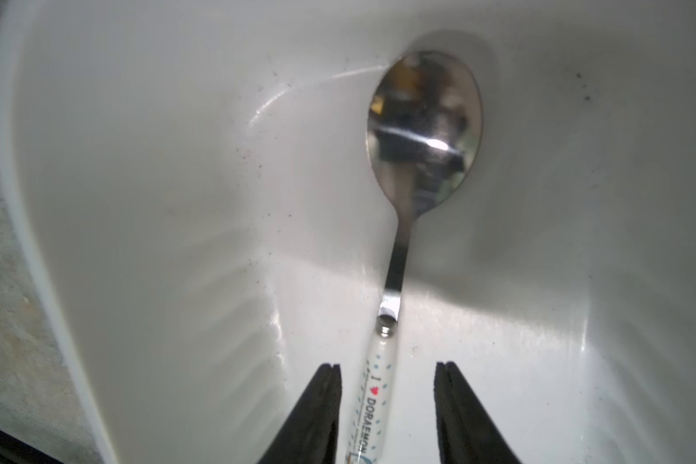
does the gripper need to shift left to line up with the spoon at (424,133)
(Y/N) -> N
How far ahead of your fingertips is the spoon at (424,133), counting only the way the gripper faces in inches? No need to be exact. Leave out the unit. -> 1
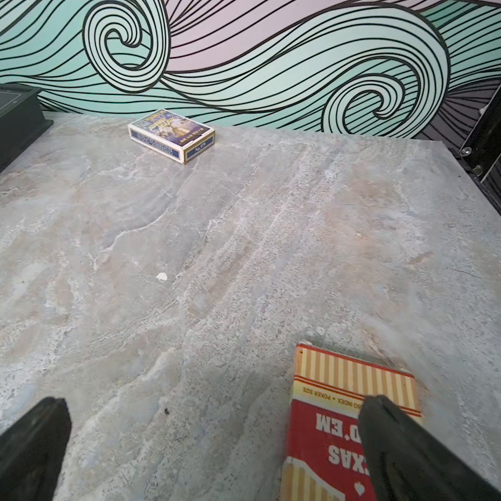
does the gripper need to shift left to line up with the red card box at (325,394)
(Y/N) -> N
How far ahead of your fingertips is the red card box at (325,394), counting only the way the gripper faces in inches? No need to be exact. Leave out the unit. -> 2
